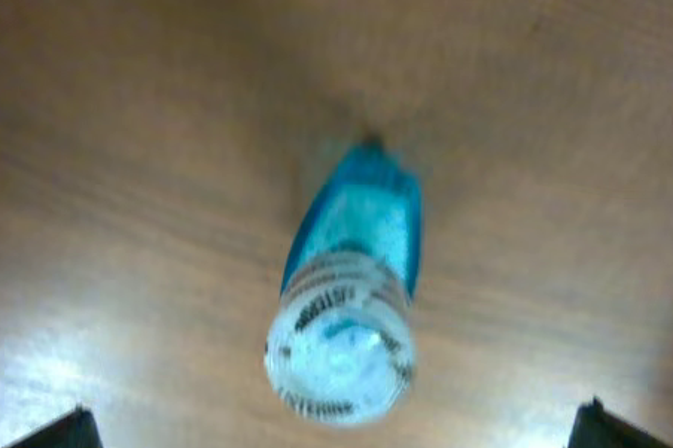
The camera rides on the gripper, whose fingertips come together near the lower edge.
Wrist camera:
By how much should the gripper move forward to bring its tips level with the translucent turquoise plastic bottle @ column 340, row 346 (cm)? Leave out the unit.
0.8
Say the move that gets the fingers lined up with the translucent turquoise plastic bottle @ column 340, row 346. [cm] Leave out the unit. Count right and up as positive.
+0.1, +1.6
